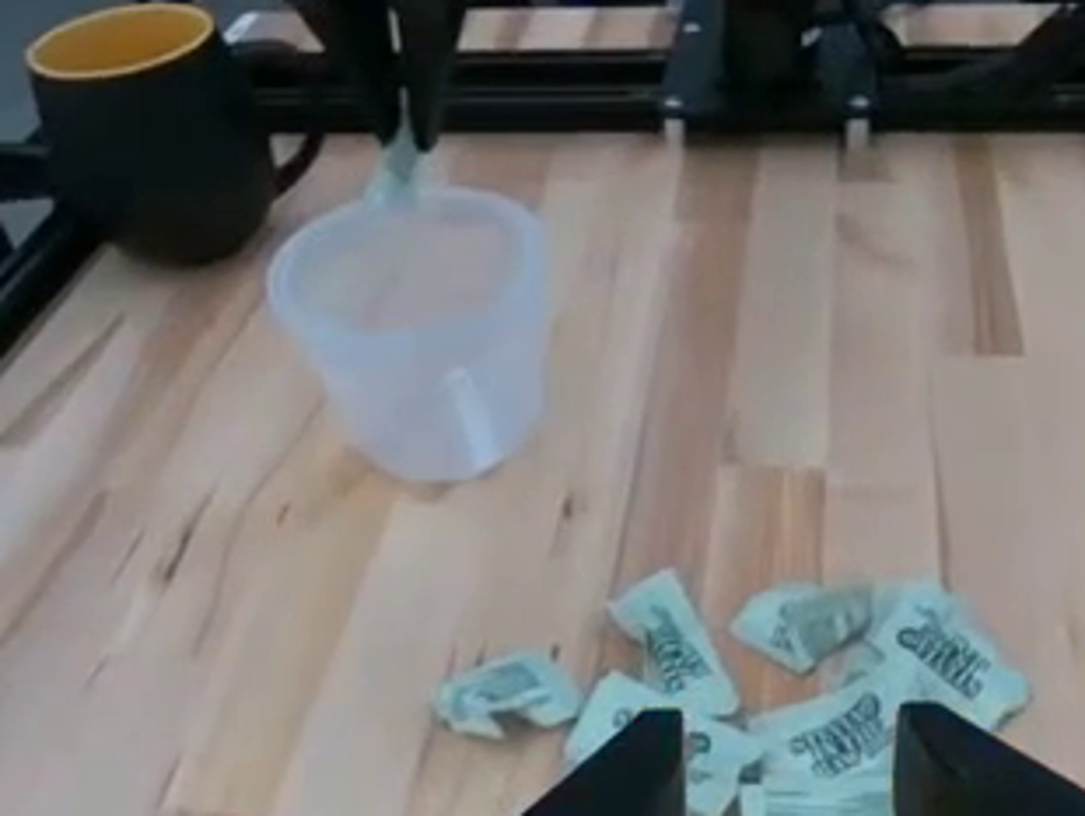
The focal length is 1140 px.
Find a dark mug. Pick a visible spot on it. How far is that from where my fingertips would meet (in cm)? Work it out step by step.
Where the fingertips would meet: at (802, 759), depth ≈ 11.0 cm
Dark mug: at (166, 176), depth ≈ 55.0 cm
Ahead = object depth - fingertip depth = 55.0 - 11.0 = 44.0 cm
Right of the fingertips ≈ -26.9 cm
Down from the fingertips ≈ -20.7 cm
Distance = sqrt(ahead^2 + right^2 + down^2) = sqrt(44.0^2 + (-26.9)^2 + (-20.7)^2) = 55.6 cm
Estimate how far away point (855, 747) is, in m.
0.37
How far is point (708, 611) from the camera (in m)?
0.42
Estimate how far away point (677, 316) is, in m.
0.55
